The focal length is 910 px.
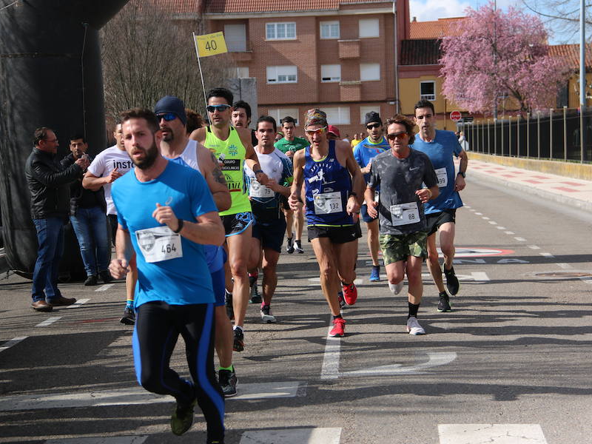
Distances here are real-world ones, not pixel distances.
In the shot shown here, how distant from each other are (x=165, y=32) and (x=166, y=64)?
1.06 metres

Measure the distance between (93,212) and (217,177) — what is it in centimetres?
633

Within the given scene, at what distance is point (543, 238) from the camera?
50.7 feet

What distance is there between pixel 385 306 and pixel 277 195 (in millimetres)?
1653

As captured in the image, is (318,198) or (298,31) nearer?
(318,198)

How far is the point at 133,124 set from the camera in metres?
4.56

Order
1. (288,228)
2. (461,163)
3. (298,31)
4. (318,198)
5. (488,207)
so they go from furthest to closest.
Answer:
(298,31) → (488,207) → (288,228) → (461,163) → (318,198)

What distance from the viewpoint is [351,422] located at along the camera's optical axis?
17.2ft

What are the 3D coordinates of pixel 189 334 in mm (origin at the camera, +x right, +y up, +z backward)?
(-542, -572, -4623)

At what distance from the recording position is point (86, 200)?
12.0 metres

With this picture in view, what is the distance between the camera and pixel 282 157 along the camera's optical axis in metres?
9.61

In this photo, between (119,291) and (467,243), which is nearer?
(119,291)

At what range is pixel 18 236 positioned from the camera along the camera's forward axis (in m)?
12.4

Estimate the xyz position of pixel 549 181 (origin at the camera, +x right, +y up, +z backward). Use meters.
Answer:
(8.43, 1.34, -30.27)

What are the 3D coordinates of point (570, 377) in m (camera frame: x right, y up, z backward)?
(1.86, -1.06, -6.17)

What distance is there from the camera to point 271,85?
6580cm

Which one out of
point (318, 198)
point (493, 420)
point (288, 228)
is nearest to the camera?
point (493, 420)

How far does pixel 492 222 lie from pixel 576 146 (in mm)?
14564

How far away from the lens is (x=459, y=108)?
75598 millimetres

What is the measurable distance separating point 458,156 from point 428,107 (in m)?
0.76

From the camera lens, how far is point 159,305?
15.1ft

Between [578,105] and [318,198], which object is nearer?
[318,198]

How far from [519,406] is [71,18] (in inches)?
354
